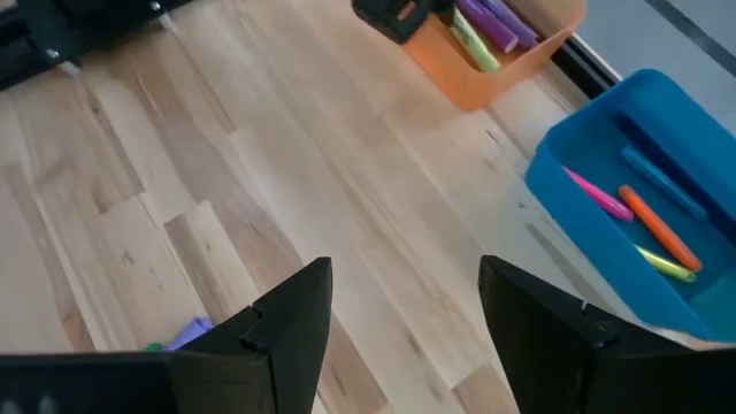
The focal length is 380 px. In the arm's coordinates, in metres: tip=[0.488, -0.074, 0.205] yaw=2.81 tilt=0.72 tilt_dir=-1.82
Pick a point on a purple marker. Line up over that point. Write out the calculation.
Purple marker: pixel (487, 22)
Where the gripper would land: (406, 320)
Offset right in the image ≈ 0.091 m
Offset up in the image ≈ 0.288 m
Image right, in the arm's axes = (cos(yaw), sin(yaw)) = (cos(2.81), sin(2.81)) = (-0.946, 0.326)
Image up, in the arm's axes = (-sin(yaw), cos(yaw)) = (-0.326, -0.946)
Move = offset right × image right + offset up × image up = 0.091 × (-0.946, 0.326) + 0.288 × (-0.326, -0.946) = (-0.180, -0.243) m
New position = tip + move = (0.488, -0.074) + (-0.180, -0.243) = (0.308, -0.317) m
Length of the move = √((-0.180)² + (-0.243)²) = 0.302 m
Lined up before moving (within 0.02 m)? 0.302 ≥ 0.02, so no
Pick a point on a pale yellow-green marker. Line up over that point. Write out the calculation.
Pale yellow-green marker: pixel (688, 275)
Where the gripper would land: (406, 320)
Offset right in the image ≈ 0.233 m
Offset up in the image ≈ 0.034 m
Image right, in the arm's axes = (cos(yaw), sin(yaw)) = (cos(2.81), sin(2.81)) = (-0.946, 0.326)
Image up, in the arm's axes = (-sin(yaw), cos(yaw)) = (-0.326, -0.946)
Move = offset right × image right + offset up × image up = 0.233 × (-0.946, 0.326) + 0.034 × (-0.326, -0.946) = (-0.232, 0.044) m
New position = tip + move = (0.488, -0.074) + (-0.232, 0.044) = (0.256, -0.030) m
Length of the move = √((-0.232)² + 0.044²) = 0.236 m
Lined up before moving (within 0.02 m)? 0.236 ≥ 0.02, so no
